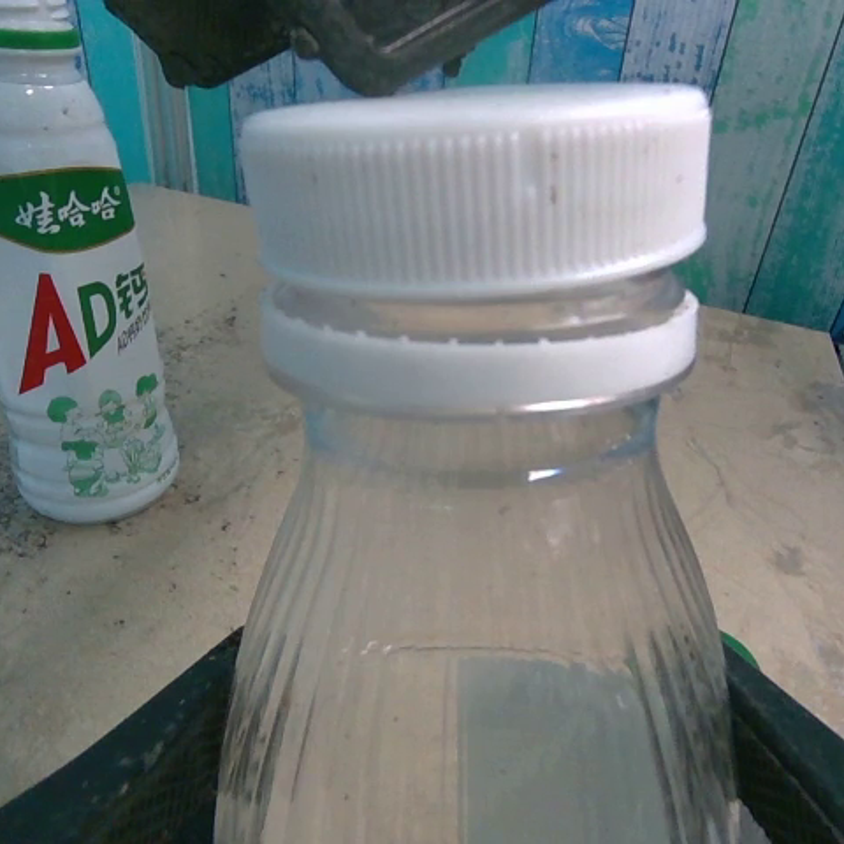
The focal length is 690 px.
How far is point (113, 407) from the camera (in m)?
0.271
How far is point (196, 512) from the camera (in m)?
0.311
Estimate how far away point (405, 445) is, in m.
0.065
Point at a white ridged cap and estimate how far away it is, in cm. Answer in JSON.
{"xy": [528, 189], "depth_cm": 5.4}
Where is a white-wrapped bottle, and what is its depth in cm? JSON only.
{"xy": [51, 259], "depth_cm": 23.3}
